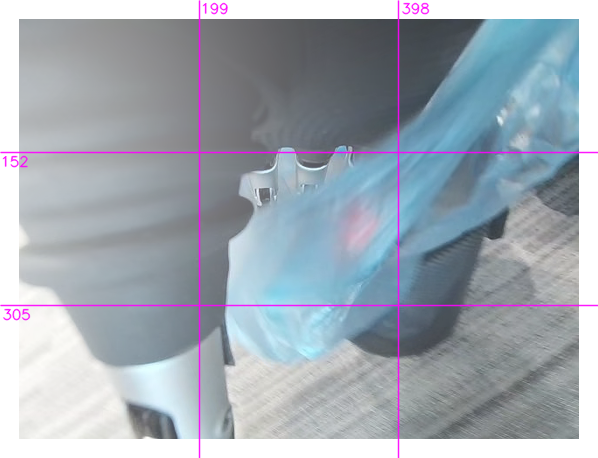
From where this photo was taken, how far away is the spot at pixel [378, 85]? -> 6.4 centimeters.
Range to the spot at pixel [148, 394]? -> 5.9 centimeters.
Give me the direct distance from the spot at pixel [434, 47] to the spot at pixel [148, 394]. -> 10.1 centimeters.
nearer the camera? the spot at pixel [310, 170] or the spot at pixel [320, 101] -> The spot at pixel [320, 101].
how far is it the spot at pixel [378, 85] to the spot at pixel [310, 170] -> 8.3 centimeters.
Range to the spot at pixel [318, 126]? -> 7.3 centimeters.
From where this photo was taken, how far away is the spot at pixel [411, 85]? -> 6.8 centimeters.
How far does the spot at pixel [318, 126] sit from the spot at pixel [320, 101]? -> 1.0 centimeters.
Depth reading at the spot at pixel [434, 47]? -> 5.8 centimeters.
